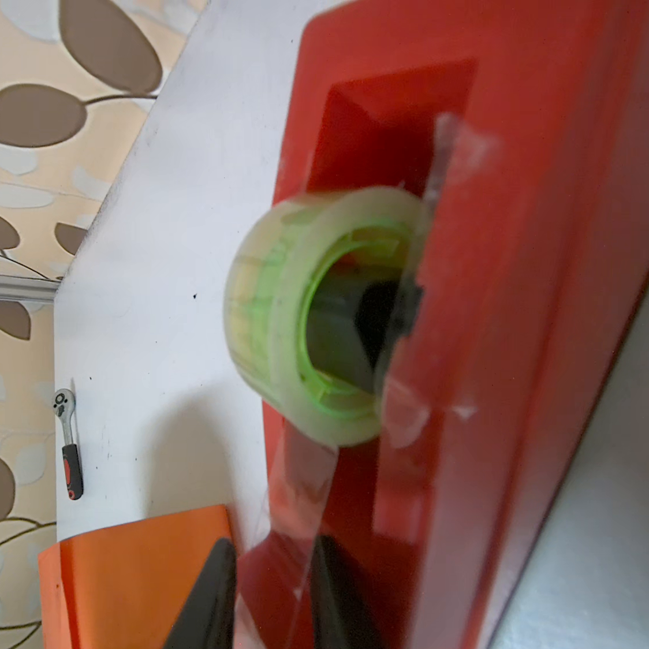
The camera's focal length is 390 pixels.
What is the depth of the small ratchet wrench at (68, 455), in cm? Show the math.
Real span: about 14.5 cm
Endpoints: (62, 388), (73, 499)
Apparent span = sqrt((73 - 62)^2 + (499 - 388)^2) = 112 px
Depth = focal length * real span / apparent span = 390 * 14.5 / 112 = 50.5 cm
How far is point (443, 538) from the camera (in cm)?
6.9
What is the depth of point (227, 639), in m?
0.080
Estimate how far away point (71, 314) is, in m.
0.590
